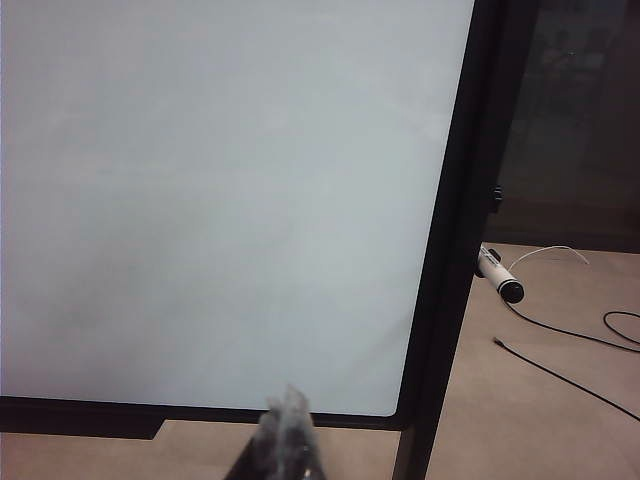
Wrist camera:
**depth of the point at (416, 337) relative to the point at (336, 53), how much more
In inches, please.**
3.4 in

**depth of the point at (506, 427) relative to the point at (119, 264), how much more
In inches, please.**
37.9 in

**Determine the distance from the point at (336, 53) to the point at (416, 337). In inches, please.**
9.1 in

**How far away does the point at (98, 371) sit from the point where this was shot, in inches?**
15.6 in

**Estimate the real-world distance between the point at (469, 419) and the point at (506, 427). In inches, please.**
4.1 in

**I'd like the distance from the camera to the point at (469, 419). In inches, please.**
52.6 in

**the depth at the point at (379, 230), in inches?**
13.6 in

